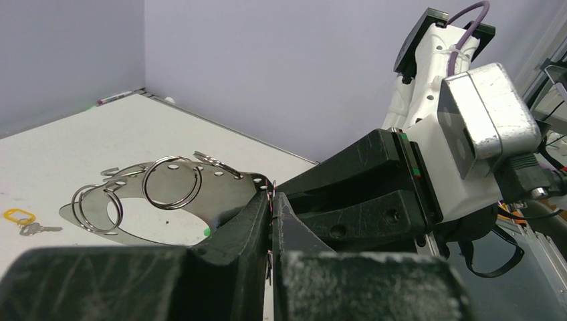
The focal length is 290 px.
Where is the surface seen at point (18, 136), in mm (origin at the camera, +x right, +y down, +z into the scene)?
(-579, -60, 629)

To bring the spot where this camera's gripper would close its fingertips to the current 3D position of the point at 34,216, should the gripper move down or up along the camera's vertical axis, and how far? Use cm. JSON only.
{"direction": "down", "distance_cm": 7.1}

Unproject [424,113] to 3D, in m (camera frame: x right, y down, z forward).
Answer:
(0.156, -0.055, 0.315)

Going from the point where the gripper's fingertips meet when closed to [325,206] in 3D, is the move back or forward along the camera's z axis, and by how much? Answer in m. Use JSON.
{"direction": "forward", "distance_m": 0.040}

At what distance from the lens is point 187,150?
0.735 m

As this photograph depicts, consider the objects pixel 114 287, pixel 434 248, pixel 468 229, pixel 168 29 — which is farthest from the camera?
pixel 168 29

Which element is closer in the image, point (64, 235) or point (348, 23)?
point (64, 235)

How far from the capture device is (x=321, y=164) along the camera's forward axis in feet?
0.607

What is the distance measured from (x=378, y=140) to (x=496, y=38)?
705mm

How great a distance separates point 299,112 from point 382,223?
72.1 centimetres

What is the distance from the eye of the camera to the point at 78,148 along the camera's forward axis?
2.118ft

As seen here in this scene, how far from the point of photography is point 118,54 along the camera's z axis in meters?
0.851

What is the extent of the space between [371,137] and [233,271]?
0.440 ft

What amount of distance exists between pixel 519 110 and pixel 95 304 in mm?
147

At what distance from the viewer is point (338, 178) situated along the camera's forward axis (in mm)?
174

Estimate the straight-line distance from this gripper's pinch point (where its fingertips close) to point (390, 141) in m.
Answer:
0.075

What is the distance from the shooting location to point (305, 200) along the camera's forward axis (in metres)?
0.187

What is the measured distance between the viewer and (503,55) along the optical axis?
0.658m

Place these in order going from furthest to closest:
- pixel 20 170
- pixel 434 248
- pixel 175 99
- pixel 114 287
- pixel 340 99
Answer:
1. pixel 175 99
2. pixel 340 99
3. pixel 20 170
4. pixel 434 248
5. pixel 114 287

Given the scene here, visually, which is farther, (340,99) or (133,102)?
(133,102)

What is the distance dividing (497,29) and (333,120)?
16.61 inches

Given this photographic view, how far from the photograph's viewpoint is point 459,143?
0.436 feet

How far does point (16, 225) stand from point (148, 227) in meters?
0.195

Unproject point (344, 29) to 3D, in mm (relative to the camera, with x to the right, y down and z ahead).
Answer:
(155, -330, 709)

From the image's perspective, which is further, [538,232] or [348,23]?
[538,232]

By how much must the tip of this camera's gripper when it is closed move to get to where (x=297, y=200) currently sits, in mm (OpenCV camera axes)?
(15, 7, 37)

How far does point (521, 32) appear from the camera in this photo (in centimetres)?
62.9
